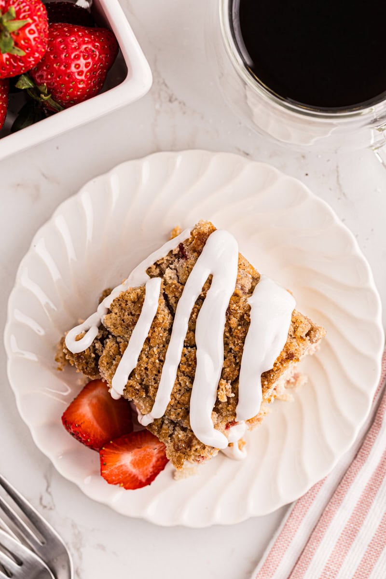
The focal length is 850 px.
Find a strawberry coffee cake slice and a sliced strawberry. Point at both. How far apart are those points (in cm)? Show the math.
Strawberry coffee cake slice: pixel (195, 344), depth ~ 36.5 cm
Sliced strawberry: pixel (97, 416), depth ~ 39.1 cm
Gap in the image plane ~ 5.7 cm
Depth gap = 39.1 - 36.5 = 2.6 cm
Straight-line distance = sqrt(gap in the image plane**2 + depth gap**2) = sqrt(5.7**2 + 2.6**2) = 6.3 cm
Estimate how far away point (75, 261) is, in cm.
39.9
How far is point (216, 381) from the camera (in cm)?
36.1
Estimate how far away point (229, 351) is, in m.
0.364
